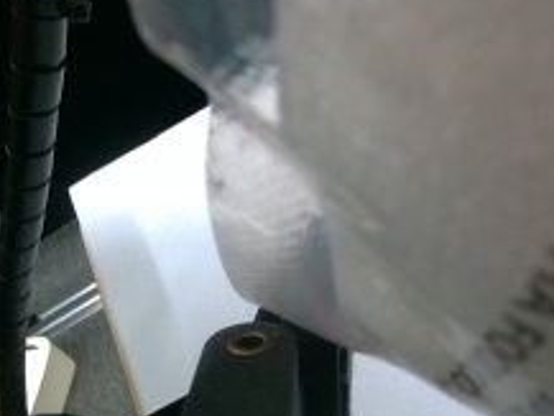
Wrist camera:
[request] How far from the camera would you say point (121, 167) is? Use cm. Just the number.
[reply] 39.4
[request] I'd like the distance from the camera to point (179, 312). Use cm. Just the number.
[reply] 30.0
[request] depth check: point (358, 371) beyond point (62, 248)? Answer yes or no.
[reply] no
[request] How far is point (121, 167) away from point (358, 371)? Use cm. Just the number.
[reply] 22.9
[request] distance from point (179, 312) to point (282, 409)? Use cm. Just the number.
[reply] 23.9
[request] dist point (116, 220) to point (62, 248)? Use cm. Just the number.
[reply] 117.0
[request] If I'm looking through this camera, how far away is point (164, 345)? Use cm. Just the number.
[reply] 29.0
